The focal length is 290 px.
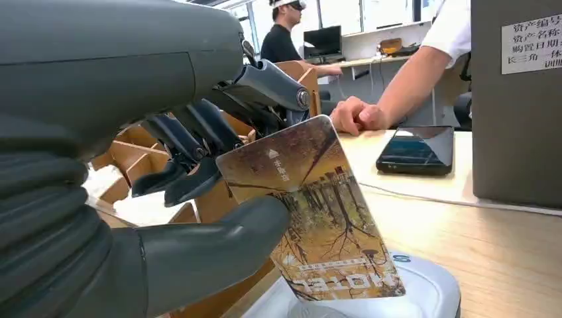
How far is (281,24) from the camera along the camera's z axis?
5.826 feet

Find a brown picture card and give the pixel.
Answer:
(312, 212)

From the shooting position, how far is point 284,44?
5.833 ft
